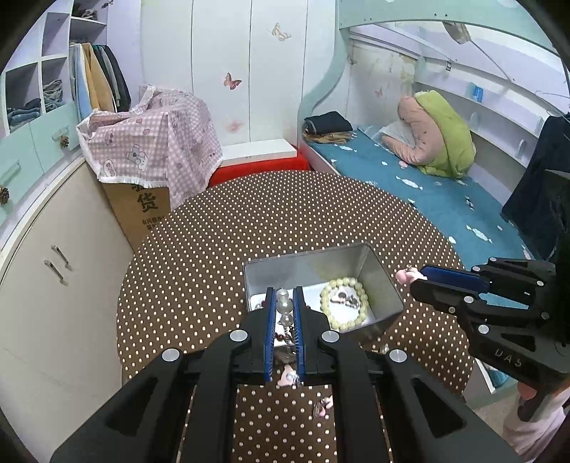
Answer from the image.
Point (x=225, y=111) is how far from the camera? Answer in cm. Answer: 138.6
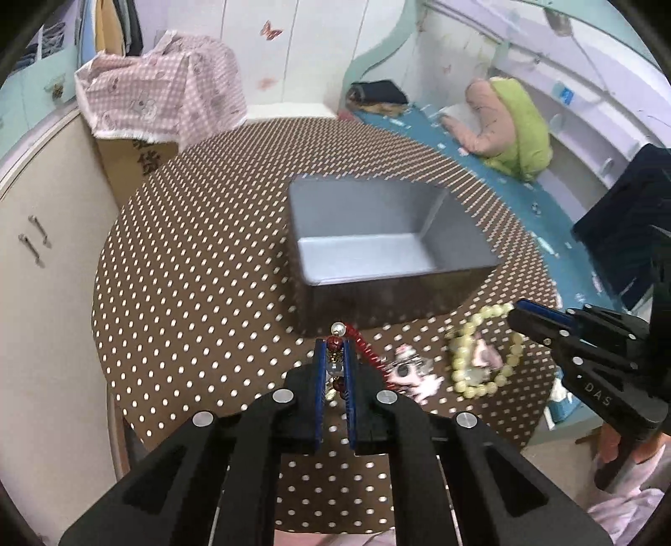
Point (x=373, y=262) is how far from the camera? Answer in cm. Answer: 23.5
